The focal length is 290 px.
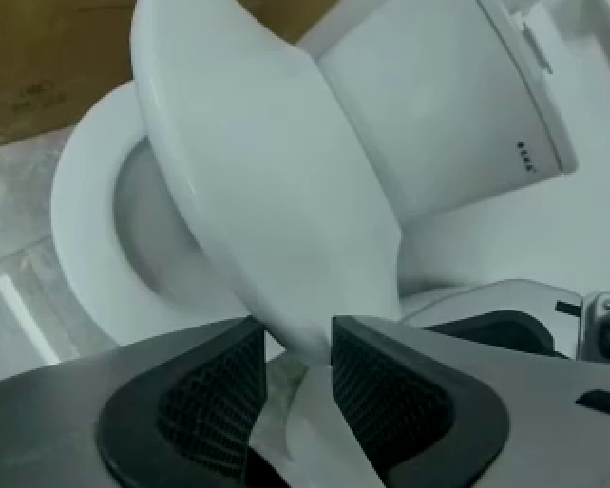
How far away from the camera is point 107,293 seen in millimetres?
225

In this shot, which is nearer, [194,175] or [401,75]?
[194,175]

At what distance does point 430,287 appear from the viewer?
879mm

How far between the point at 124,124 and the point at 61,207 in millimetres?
105

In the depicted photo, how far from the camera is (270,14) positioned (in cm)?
49.6

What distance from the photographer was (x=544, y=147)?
309mm

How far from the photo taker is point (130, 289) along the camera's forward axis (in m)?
0.241

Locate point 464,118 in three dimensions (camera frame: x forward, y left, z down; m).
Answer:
(0.354, -0.231, -0.169)

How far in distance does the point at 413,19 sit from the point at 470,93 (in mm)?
137

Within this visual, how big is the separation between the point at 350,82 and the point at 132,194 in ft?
1.228

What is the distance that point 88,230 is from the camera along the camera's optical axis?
8.63 inches

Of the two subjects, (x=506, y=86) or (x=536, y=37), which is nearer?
(x=506, y=86)

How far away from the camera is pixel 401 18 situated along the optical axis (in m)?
0.326

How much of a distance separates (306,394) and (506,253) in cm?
63.6

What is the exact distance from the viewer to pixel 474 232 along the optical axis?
710 mm

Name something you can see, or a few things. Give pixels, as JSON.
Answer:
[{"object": "lid", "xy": [247, 150]}]

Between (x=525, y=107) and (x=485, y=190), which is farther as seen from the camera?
(x=485, y=190)

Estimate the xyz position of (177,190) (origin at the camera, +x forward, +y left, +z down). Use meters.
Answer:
(0.089, 0.042, -0.016)
